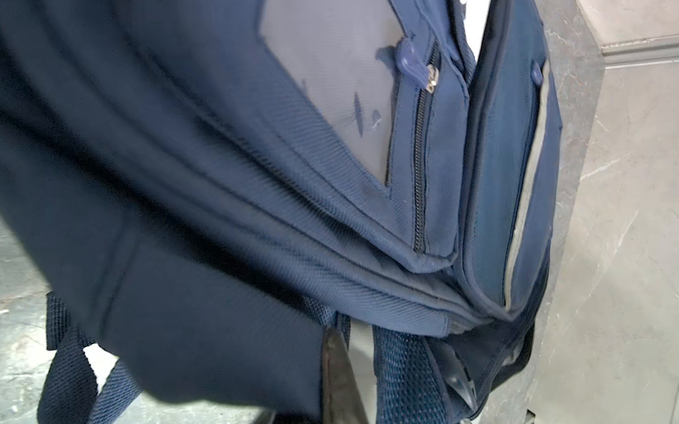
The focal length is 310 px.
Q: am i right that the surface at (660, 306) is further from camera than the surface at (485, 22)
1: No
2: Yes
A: 2
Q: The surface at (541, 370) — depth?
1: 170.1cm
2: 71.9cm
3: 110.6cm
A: 2
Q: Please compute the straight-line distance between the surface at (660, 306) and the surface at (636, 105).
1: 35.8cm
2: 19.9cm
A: 1
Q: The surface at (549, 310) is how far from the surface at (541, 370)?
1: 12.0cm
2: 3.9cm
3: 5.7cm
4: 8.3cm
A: 1
